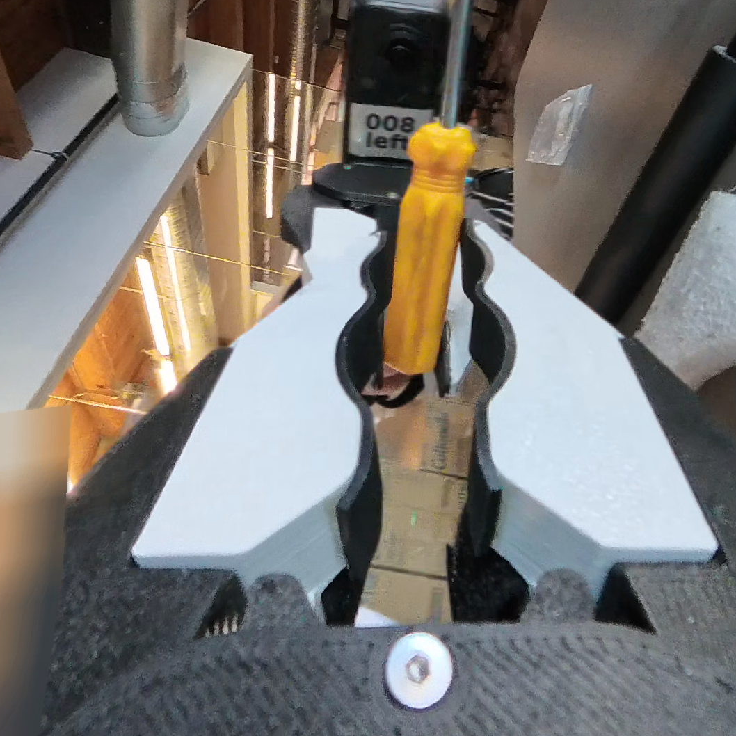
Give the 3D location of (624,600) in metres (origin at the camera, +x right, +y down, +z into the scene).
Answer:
(0.028, 0.024, 0.063)

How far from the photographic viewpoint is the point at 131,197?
117.92 inches

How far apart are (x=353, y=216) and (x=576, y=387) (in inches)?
6.24

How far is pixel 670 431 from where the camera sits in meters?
0.08

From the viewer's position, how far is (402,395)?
12.08 inches

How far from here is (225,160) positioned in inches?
171.91

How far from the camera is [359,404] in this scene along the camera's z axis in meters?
0.09

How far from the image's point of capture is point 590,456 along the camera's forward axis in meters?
0.07

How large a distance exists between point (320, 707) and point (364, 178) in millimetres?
234

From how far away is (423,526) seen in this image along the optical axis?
3.84 meters

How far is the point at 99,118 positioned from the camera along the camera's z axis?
3.07 m

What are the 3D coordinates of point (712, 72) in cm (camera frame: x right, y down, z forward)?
(8.3, -7.2, 11.8)

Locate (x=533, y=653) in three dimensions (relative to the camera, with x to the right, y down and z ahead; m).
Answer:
(0.016, 0.025, 0.055)

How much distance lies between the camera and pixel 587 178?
0.744 feet
